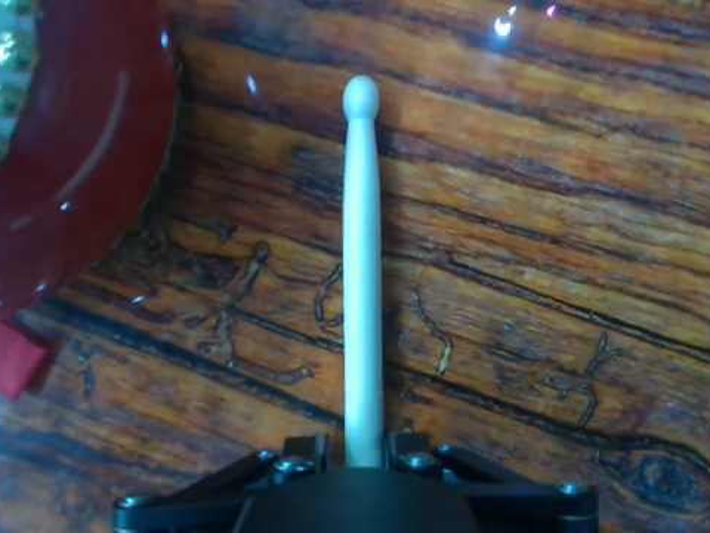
straight-line distance the surface at [555, 287] to the surface at [18, 179] (inches)	7.4
farther object (the surface at [130, 367] | the surface at [86, 61])	surface at [130, 367]
distance between the surface at [130, 367] and the surface at [221, 173] (inches)	3.5
depth of the surface at [221, 173] (inches)	10.9
distance camera to the surface at [555, 287] (inches)	10.1
measured depth of the surface at [33, 376] (inches)	11.3
depth order the surface at [664, 59] vs the surface at [18, 179] - farther	surface at [664, 59]
